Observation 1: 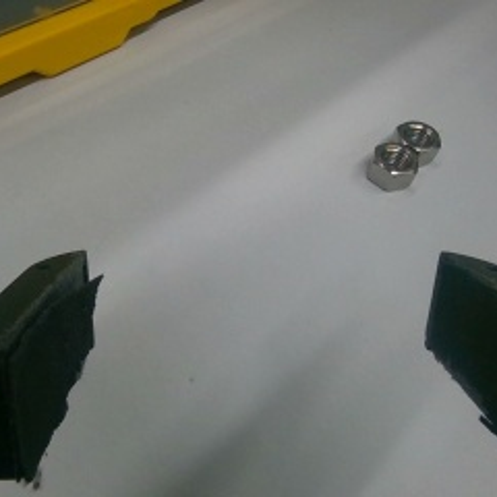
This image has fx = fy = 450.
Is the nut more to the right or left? Right
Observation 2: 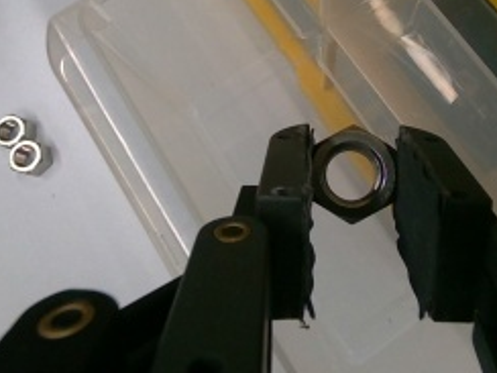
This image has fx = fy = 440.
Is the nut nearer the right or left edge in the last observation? Left
